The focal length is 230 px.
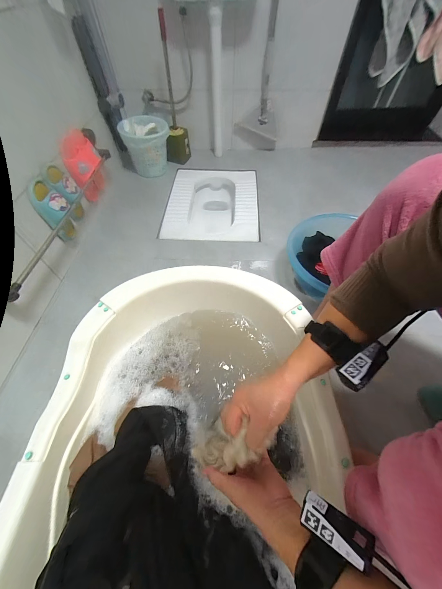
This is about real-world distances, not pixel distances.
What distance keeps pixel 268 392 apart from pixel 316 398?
0.17 m

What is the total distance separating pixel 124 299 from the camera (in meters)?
0.52

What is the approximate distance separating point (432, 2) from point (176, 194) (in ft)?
4.43

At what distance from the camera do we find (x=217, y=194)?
4.339 ft

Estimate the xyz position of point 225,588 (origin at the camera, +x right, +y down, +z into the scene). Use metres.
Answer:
(0.006, 0.423, 0.326)

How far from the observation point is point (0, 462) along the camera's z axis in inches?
20.05

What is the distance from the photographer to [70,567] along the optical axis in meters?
0.31

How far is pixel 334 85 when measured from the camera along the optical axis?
133.2cm

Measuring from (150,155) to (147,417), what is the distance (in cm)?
118.6

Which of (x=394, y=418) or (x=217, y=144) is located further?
(x=217, y=144)

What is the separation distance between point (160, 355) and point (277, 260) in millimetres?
558

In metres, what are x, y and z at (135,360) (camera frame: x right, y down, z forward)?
(-0.204, 0.157, 0.542)

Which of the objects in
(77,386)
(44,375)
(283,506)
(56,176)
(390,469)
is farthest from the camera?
(56,176)

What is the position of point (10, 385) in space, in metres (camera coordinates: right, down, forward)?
(-0.543, 0.235, 0.585)

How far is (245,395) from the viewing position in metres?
0.33

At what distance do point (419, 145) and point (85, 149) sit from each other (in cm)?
174.7

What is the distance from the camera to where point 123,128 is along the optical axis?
108.6 centimetres

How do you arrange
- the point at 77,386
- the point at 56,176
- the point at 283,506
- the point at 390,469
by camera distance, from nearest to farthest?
1. the point at 390,469
2. the point at 283,506
3. the point at 77,386
4. the point at 56,176

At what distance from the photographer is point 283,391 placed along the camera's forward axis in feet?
1.04

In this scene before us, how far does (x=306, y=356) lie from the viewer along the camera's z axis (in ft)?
1.06

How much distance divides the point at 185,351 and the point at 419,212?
50.2 centimetres

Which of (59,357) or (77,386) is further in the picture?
(59,357)

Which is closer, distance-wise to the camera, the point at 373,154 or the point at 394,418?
the point at 394,418
